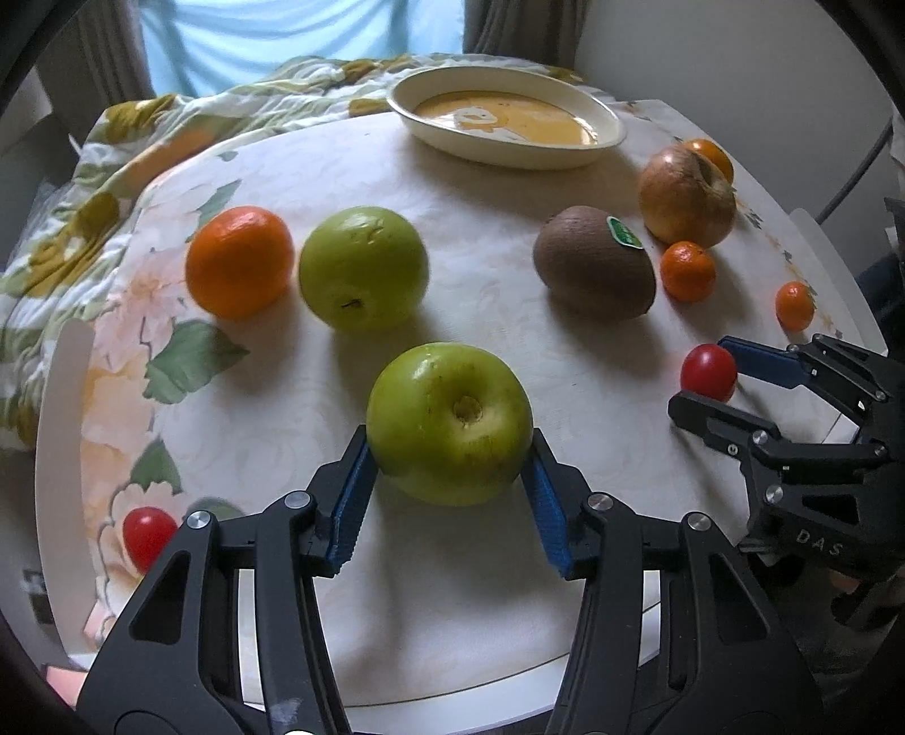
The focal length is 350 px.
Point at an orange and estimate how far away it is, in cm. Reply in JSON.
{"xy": [240, 259], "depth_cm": 12.7}
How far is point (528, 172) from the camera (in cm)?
22.3
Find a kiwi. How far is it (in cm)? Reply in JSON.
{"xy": [601, 276], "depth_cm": 13.7}
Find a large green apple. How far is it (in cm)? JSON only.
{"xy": [451, 424], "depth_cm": 8.7}
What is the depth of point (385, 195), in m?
0.202
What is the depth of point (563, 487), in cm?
8.3
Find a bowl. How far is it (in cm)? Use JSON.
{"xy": [413, 90], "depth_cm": 25.3}
